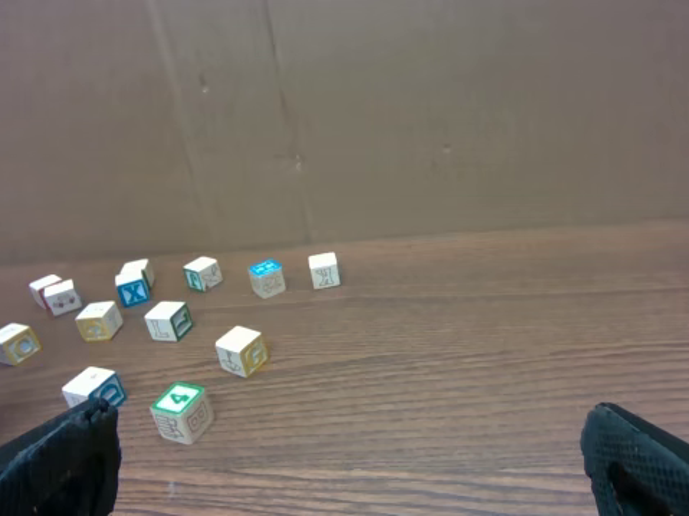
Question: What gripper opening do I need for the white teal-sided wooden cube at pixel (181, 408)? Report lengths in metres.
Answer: 0.046

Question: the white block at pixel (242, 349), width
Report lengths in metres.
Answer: 0.046

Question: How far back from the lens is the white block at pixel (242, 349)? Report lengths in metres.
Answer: 0.395

